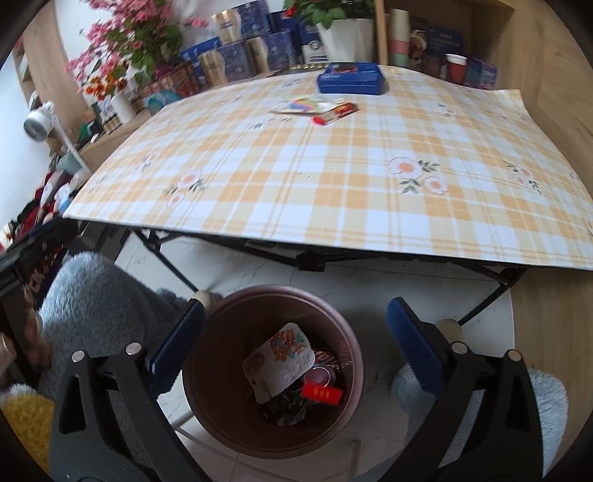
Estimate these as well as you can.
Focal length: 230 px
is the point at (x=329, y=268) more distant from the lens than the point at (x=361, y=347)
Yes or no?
Yes

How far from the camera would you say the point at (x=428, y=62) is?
Approximately 449 mm

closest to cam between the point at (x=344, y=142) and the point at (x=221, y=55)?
The point at (x=344, y=142)

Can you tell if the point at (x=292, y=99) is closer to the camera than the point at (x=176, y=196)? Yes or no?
No

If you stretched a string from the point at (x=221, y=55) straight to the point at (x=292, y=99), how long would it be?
Approximately 583 mm

